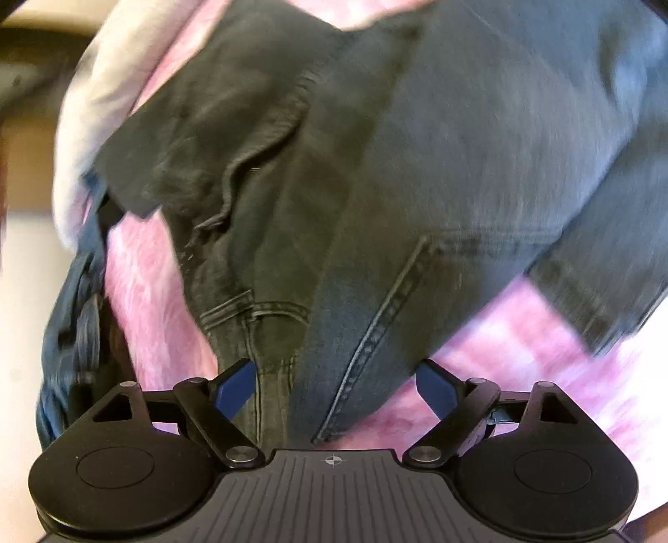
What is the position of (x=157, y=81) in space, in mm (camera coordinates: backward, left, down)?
(-353, 293, -340)

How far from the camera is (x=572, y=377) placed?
0.11 m

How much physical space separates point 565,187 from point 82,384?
57.4 centimetres

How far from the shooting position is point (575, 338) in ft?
0.36

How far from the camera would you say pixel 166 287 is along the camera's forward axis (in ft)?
1.00

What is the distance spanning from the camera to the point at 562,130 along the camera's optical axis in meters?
0.10

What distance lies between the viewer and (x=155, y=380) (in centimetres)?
34.1

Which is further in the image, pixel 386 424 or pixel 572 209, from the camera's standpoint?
pixel 386 424

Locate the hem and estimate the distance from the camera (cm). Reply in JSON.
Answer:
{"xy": [583, 300], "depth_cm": 10.9}

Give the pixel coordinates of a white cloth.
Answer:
[96, 105]

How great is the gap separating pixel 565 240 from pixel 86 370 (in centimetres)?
56.8

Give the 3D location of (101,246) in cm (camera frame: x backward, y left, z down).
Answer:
(-45.9, 44.9, -8.5)

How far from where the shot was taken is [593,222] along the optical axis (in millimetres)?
106

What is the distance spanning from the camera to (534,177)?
112mm

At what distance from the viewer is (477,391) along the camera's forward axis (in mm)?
85

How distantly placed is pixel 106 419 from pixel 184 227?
0.806 feet

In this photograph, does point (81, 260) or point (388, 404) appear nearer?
point (388, 404)

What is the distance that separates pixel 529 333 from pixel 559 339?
16 mm

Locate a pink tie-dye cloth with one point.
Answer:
[522, 355]

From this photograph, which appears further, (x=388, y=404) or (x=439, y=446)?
(x=388, y=404)
